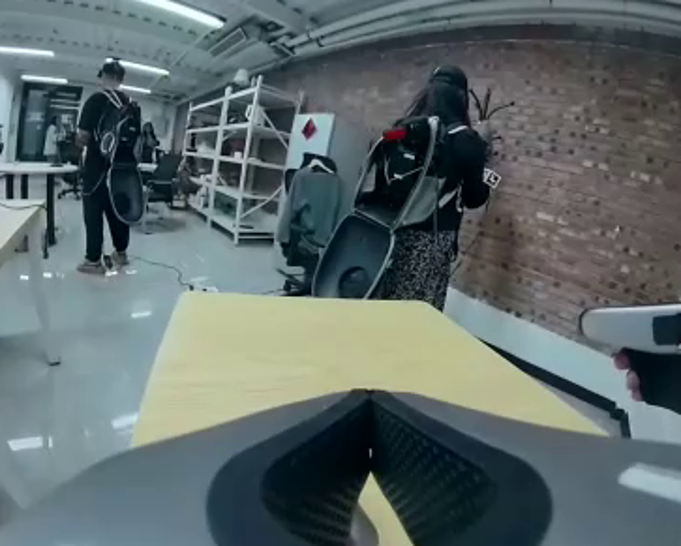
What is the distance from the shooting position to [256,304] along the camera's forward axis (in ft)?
1.86

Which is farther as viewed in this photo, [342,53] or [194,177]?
[194,177]

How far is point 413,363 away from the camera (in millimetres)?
465

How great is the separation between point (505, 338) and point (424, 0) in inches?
103.53

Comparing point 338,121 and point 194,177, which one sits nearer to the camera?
point 338,121

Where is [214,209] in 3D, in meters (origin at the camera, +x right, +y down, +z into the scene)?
(-1.899, -0.937, 4.037)

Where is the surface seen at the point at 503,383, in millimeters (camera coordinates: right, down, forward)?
(276, 195, 428)

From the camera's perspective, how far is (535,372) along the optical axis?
5.660ft

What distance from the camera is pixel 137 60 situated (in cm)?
353.8

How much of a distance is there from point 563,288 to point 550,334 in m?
0.34

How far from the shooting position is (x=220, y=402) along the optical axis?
0.31 m

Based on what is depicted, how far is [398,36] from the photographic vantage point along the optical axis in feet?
7.16

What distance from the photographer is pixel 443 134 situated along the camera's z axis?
90.0 centimetres

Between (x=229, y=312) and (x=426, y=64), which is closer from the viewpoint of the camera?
(x=229, y=312)

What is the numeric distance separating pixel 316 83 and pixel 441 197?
2965 mm

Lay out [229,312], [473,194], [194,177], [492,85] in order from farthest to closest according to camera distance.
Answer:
1. [194,177]
2. [492,85]
3. [473,194]
4. [229,312]

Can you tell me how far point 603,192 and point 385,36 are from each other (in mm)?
2383

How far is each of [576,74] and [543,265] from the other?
1368 mm

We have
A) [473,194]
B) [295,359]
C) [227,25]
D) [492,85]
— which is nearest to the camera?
[295,359]

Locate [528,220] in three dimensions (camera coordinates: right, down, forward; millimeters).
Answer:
(1290, -351, 1690)

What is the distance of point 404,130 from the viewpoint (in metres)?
0.91

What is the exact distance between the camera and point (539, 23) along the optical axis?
4.376 ft

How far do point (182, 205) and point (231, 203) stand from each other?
1.50 metres
